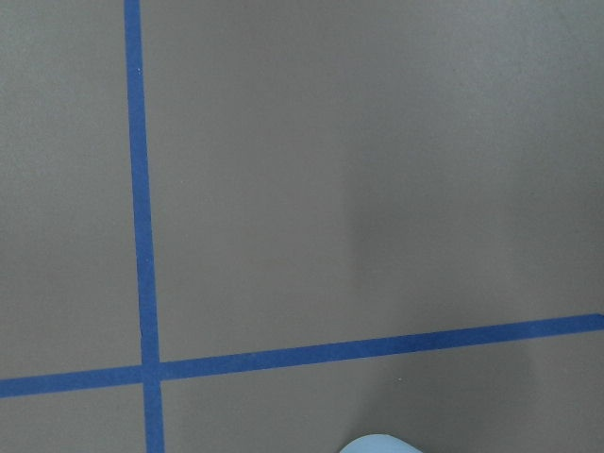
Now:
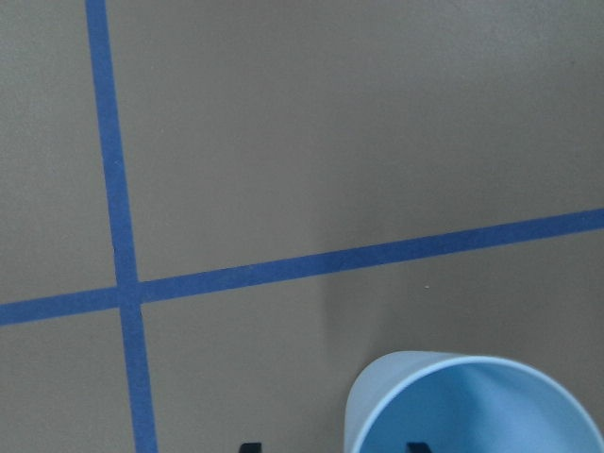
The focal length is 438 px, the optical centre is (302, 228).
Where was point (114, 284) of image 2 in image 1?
[139, 363]
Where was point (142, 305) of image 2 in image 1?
[162, 382]
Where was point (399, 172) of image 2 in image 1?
[382, 279]
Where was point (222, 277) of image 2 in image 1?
[229, 362]
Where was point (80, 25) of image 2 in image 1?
[125, 143]
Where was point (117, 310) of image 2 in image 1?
[141, 385]
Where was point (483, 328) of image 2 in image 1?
[445, 417]
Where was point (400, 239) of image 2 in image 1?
[379, 337]
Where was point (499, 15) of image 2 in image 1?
[472, 150]
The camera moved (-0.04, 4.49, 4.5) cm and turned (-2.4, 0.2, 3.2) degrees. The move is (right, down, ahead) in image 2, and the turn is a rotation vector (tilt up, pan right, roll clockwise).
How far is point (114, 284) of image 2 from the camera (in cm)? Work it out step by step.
Same point in image 1: (139, 363)
Lens distortion: small
Without the rotation = (139, 363) rotated by (2.4, -0.2, -3.2) degrees = (146, 352)
Parallax in y = 352 - 284 = 68 px
Pixels from centre = 352 - 228 = 124 px
Depth = (focal length × move down - pixels from centre × move ahead) / parallax = (438 × 4.49 - 124 × 4.5) / 68 = (1966.62 - 558) / 68 = 1408.62 / 68 = 20.7 cm
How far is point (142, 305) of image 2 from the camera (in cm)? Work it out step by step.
Same point in image 1: (162, 382)
Lens distortion: small
Without the rotation = (162, 382) rotated by (2.4, -0.2, -3.2) degrees = (170, 369)
Parallax in y = 369 - 305 = 64 px
Pixels from centre = 369 - 228 = 141 px
Depth = (focal length × move down - pixels from centre × move ahead) / parallax = (438 × 4.49 - 141 × 4.5) / 64 = (1966.62 - 634.5) / 64 = 1332.12 / 64 = 20.8 cm
